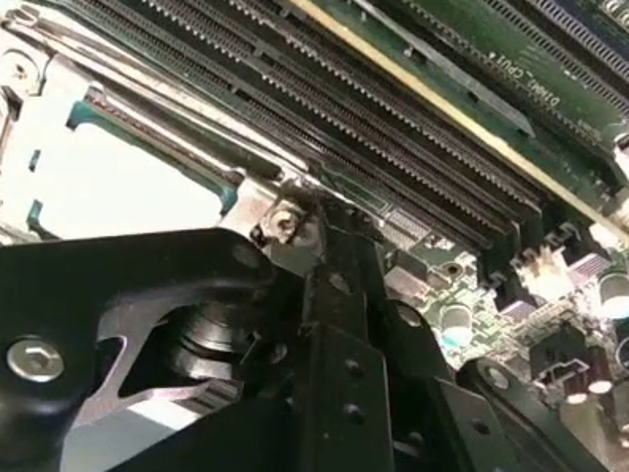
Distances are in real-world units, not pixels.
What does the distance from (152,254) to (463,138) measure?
7.2 centimetres

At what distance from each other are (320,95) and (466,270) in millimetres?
62

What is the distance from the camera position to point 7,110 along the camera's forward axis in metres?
0.145

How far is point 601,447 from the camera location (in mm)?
175

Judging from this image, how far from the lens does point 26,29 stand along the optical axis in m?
0.132

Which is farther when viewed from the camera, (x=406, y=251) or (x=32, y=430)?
(x=406, y=251)

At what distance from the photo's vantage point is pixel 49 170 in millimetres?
153

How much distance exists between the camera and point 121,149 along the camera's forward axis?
0.144 meters

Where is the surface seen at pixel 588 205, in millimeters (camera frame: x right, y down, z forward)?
(49, -5, 115)

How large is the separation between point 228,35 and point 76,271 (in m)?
0.064

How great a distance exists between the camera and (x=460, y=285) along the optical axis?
0.169 m

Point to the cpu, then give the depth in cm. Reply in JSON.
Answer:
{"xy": [111, 176], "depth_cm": 15.0}

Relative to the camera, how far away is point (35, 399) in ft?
0.210

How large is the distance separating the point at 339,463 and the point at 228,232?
2.22 inches

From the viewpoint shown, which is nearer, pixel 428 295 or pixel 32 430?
pixel 32 430

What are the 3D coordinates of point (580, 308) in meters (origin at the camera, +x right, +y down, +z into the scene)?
(0.071, 0.019, 0.169)

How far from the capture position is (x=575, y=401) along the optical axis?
0.580ft

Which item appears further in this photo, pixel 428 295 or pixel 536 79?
pixel 428 295
